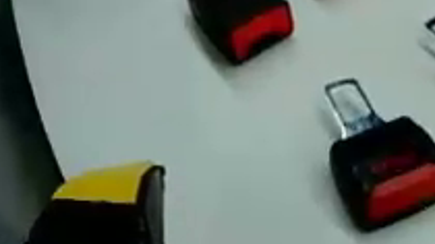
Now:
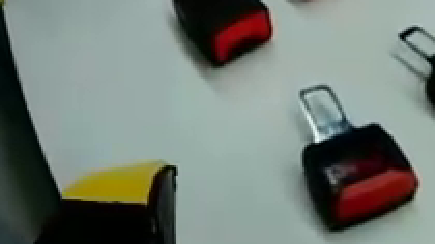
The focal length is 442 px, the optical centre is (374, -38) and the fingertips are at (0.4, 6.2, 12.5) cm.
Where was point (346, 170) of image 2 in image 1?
[377, 167]
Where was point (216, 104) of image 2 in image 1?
[236, 103]
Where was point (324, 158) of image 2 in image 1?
[352, 155]
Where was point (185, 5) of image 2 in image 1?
[200, 2]
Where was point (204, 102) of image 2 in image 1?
[223, 101]
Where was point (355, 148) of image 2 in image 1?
[385, 143]
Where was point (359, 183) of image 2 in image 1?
[391, 179]
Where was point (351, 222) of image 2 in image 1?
[383, 221]
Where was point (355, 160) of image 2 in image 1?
[386, 156]
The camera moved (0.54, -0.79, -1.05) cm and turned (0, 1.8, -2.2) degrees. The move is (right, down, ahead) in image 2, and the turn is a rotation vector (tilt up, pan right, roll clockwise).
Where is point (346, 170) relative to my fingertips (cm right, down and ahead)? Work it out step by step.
In image 1: (377, 167)
Lens distortion: too large to triangulate
Estimated depth ≈ 19.9 cm
Right of the camera ≈ -1.4 cm
Down from the camera ≈ 10.2 cm
Offset = (right, down, depth) − fingertips = (-1.4, 10.2, 19.9) − (0.4, 6.2, 12.5) = (-1.8, 4.0, 7.4) cm
Between the fingers? no
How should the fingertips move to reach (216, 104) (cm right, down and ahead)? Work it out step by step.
In image 1: (236, 103)
Lens distortion: too large to triangulate
Estimated depth ≈ 25.6 cm
Right of the camera ≈ -10.0 cm
Down from the camera ≈ 9.0 cm
Offset = (right, down, depth) − fingertips = (-10.0, 9.0, 25.6) − (0.4, 6.2, 12.5) = (-10.4, 2.8, 13.1) cm
Between the fingers? no
